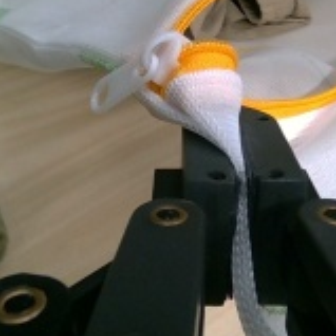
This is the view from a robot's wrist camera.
> How much distance separates the camera from the surface at (225, 214)? Reply in plain English.
The camera sees the surface at (225, 214) at a depth of 8.7 centimetres.
> How far does the camera sit from the surface at (307, 125)? Reply in plain English.
In this image, the depth of the surface at (307, 125) is roughly 16.4 centimetres.
> What's the distance to the surface at (244, 134) from the camera position? Reply in plain English.
Along the camera's viewing axis, the surface at (244, 134) is 10.2 centimetres out.
> how far away is the surface at (307, 125) from the surface at (110, 132)
Reply in plain English.
The distance of the surface at (110, 132) from the surface at (307, 125) is about 15.8 centimetres.
> the depth at the surface at (288, 191)? Reply in plain English.
Relative to the camera, the surface at (288, 191) sits at a depth of 8.4 centimetres.
> How far is the surface at (64, 191) from where the picture was taken? Reply in plain English.
The camera is separated from the surface at (64, 191) by 27.2 centimetres.
> how about the surface at (32, 244), is it farther than 20 centimetres from the camera
Answer yes or no.
Yes.
> Say how far the surface at (64, 191) is from the surface at (32, 244). Reply in plain English.
Straight-line distance, the surface at (64, 191) to the surface at (32, 244): 3.5 centimetres.
